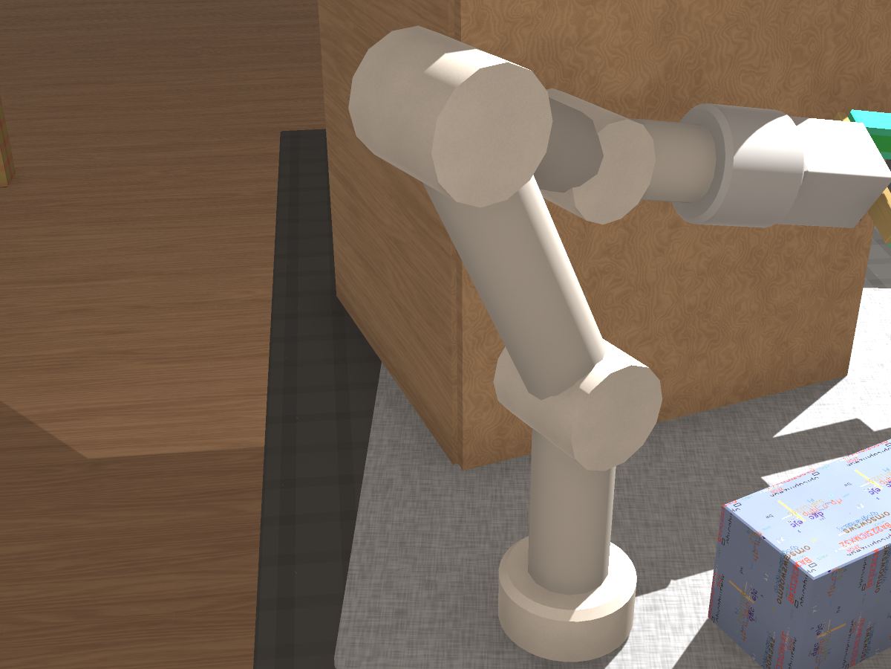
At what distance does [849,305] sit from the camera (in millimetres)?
816

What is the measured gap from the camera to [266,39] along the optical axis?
424.7 cm

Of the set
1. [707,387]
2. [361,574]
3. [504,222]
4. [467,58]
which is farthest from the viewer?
[707,387]

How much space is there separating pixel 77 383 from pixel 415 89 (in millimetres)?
1957

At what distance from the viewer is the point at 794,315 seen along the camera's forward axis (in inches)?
31.54

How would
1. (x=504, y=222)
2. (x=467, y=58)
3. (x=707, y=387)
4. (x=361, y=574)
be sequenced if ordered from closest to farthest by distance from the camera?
(x=467, y=58) → (x=504, y=222) → (x=361, y=574) → (x=707, y=387)

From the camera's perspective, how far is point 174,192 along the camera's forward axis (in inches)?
120.32

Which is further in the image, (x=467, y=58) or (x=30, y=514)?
(x=30, y=514)

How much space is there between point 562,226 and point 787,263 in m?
0.173

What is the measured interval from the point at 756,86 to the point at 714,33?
4.8 centimetres

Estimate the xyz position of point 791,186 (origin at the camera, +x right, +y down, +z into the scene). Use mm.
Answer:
(181, -77, 632)

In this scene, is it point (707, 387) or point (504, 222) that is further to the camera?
point (707, 387)

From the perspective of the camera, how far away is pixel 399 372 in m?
0.833

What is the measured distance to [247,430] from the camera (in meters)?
2.121

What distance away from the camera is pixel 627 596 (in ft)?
1.990

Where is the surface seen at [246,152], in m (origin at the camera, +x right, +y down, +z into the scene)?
(-0.544, -0.496, 3.290)

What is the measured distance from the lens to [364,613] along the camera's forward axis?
0.644m

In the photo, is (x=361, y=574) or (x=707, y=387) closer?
(x=361, y=574)

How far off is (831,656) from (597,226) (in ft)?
0.883

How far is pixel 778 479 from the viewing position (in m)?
0.743

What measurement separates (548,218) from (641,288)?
0.262 metres

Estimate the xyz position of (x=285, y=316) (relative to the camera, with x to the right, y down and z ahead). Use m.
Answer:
(-0.124, -0.014, 0.934)

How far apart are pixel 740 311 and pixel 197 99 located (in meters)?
3.137
